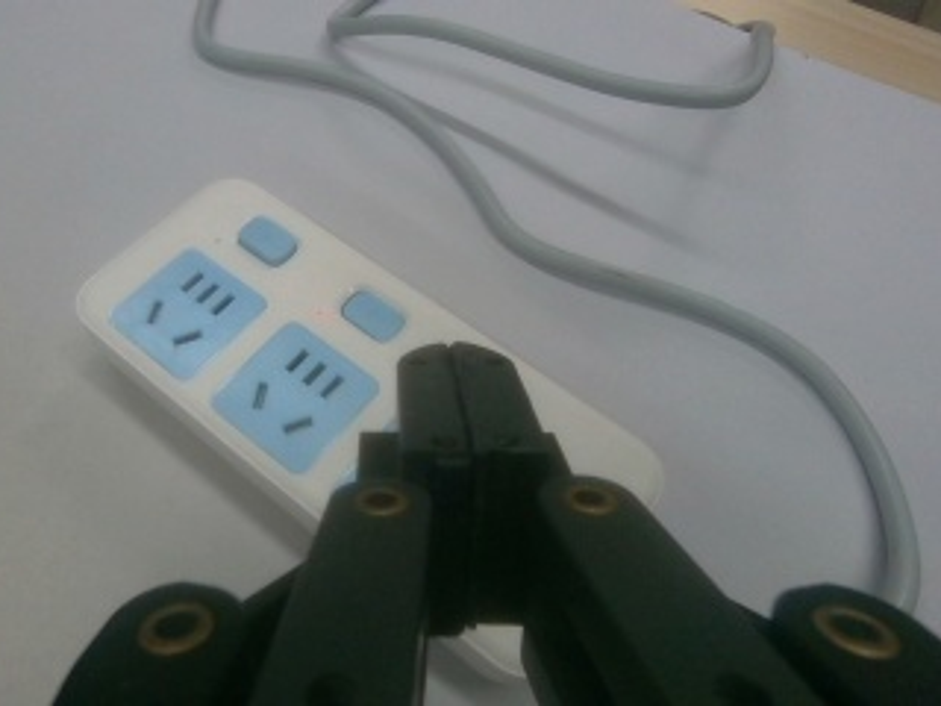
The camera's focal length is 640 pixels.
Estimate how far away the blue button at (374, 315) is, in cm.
19.5
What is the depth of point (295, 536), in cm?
18.5
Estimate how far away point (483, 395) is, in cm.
9.4
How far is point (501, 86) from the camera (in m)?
0.28
